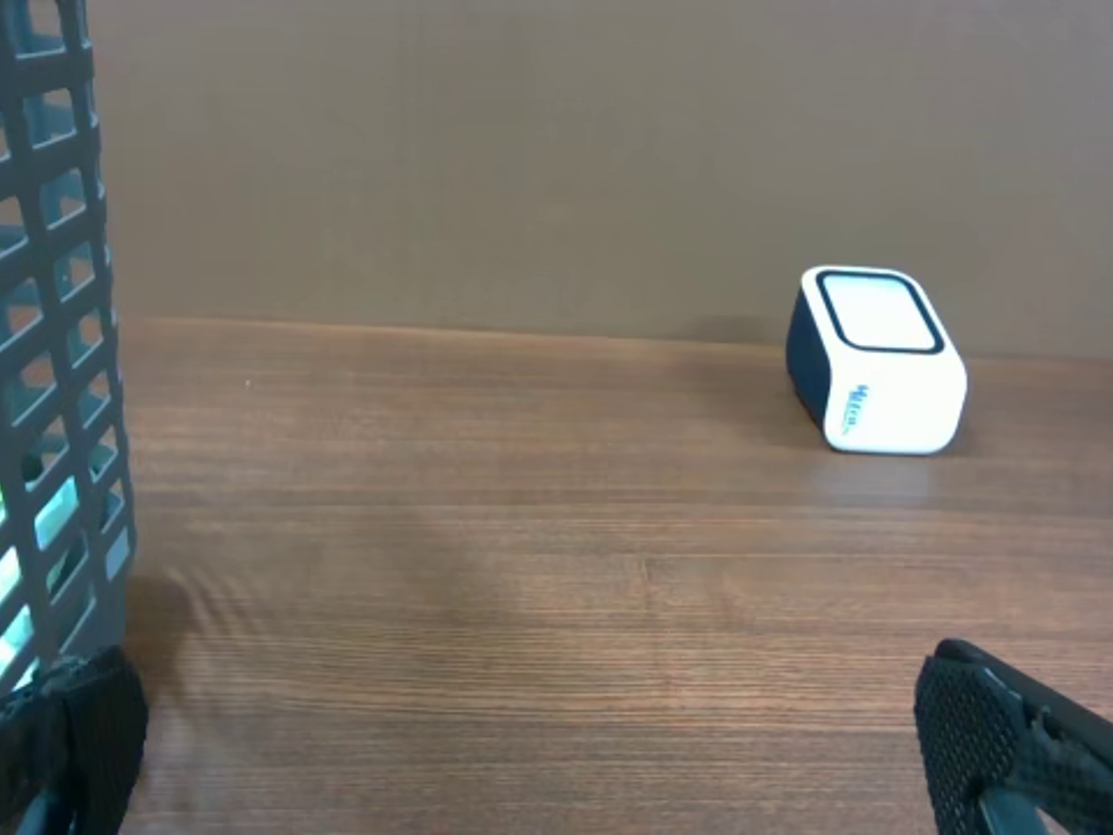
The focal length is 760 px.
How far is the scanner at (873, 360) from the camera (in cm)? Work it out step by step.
Physical size ≈ 11.1 cm
Edges: (787, 360), (961, 360)
Size in the image = 961 - 787 = 174 px
Distance from the camera = focal length × physical size / size in the image = 760 × 11.1 / 174 = 48.5 cm
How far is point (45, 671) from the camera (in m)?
0.237
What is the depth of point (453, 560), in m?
0.378
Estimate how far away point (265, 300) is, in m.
0.608
